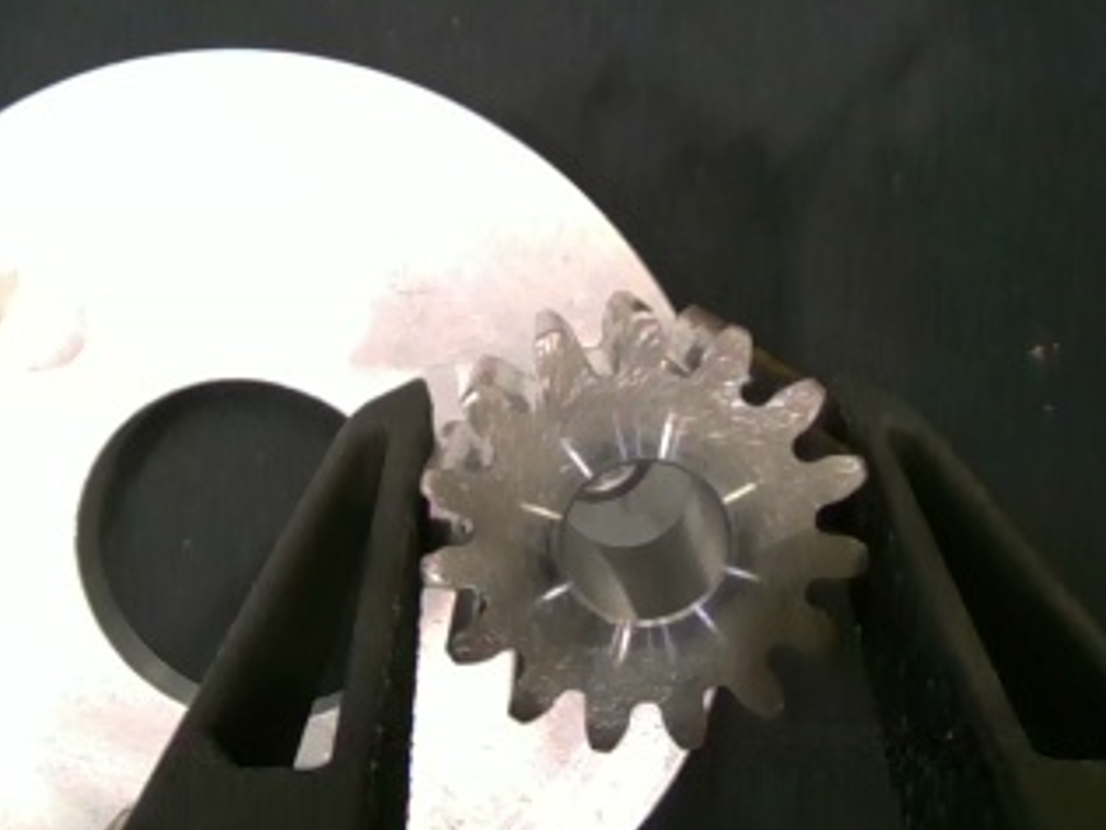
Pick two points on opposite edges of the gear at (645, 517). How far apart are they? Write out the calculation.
True size ≈ 3.5 cm
Edges: (575, 688), (724, 325)
Size in the image = √((724 - 575)² + (688 - 325)²) = 392 px
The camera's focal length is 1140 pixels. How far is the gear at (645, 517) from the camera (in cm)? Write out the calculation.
Depth = focal length · true size / size in the image = 1140 · 3.5 / 392 = 10.2 cm
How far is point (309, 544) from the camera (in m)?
0.094
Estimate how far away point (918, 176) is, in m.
0.152
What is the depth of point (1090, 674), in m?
0.083
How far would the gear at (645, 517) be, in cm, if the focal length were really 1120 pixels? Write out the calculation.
Depth = focal length · true size / size in the image = 1120 · 3.5 / 392 = 10.0 cm
